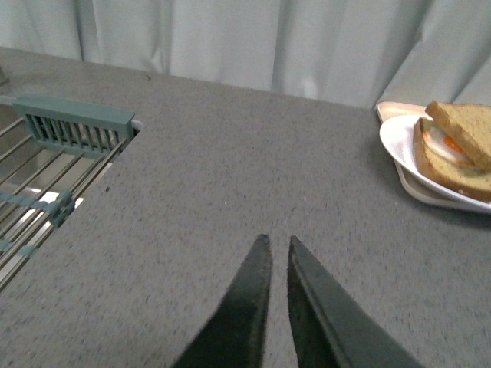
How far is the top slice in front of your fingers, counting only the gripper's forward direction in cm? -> Approximately 29.7 centimeters
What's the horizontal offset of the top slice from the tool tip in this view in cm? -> 27.1 centimeters to the right
